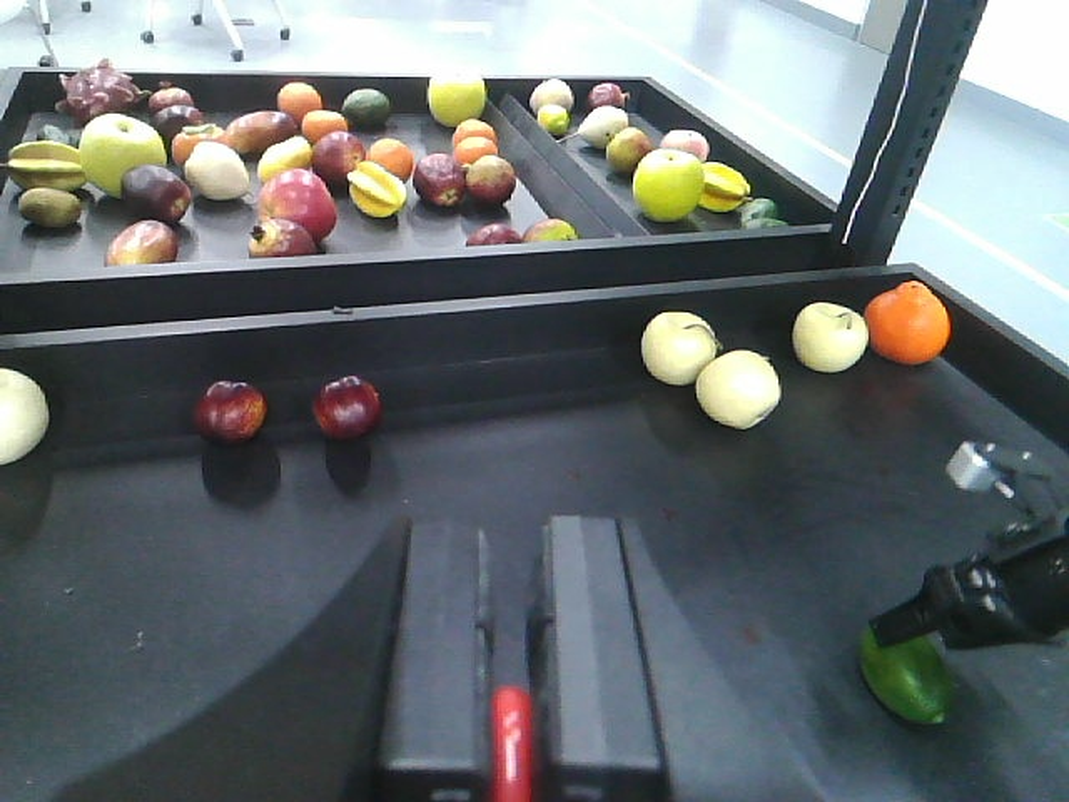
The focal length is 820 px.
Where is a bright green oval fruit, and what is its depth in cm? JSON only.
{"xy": [907, 675], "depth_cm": 58.4}
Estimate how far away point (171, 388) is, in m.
0.819
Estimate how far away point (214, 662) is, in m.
0.583
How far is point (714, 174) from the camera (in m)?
1.291
